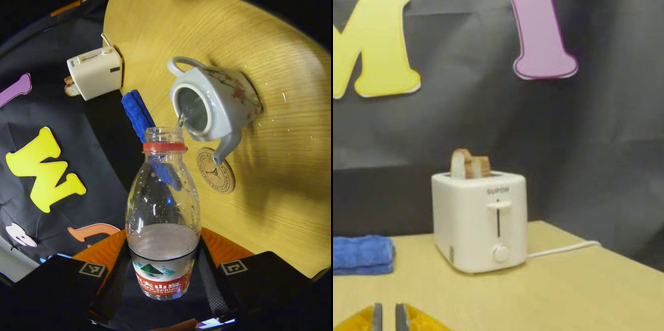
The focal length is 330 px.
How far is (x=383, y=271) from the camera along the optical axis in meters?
0.48

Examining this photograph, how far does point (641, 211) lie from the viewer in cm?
74.1

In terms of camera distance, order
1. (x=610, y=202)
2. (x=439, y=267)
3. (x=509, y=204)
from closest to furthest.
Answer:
(x=509, y=204) → (x=439, y=267) → (x=610, y=202)

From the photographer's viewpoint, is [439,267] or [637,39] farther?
[637,39]

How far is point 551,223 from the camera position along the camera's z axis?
756 mm

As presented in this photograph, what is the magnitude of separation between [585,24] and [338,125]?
2.125 ft

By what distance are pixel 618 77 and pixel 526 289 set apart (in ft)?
1.85

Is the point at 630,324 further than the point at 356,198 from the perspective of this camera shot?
No

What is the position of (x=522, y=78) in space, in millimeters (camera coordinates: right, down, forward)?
(62, -212, 686)

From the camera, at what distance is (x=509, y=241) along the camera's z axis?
0.48 meters

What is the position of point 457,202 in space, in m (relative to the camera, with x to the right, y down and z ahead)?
(-0.061, 0.063, 0.479)

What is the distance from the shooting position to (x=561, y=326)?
319mm

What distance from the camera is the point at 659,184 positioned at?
737 millimetres

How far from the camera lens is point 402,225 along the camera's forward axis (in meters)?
0.69

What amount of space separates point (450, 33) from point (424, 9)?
99 mm

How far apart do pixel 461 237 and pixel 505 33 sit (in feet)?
1.66

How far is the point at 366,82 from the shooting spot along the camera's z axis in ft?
2.16

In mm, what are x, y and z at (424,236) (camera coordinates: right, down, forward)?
(-162, 184, 704)

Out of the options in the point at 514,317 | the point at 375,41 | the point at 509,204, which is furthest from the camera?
the point at 375,41

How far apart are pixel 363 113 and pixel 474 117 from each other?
0.812 feet

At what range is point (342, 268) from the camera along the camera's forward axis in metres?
0.46

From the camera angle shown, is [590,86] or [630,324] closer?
[630,324]

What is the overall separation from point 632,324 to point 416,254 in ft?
1.38
